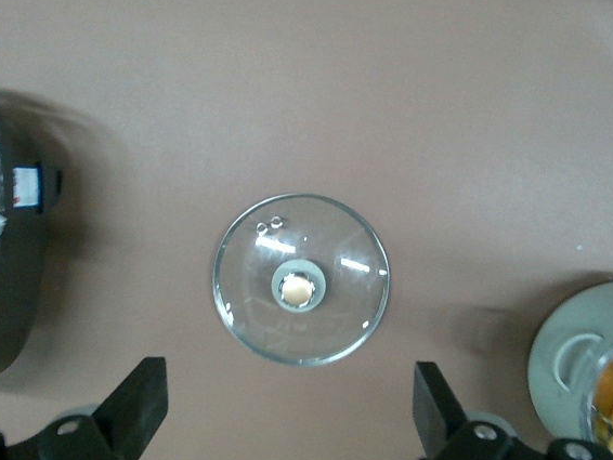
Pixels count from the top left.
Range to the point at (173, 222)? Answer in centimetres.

57.6 centimetres

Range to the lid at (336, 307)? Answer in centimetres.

58.1 centimetres

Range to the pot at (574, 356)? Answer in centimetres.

46.6 centimetres

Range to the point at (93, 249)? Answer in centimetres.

58.3 centimetres

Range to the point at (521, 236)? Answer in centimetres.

56.3 centimetres

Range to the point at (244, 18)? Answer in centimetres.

54.7 centimetres

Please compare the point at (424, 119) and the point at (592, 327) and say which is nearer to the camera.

The point at (592, 327)

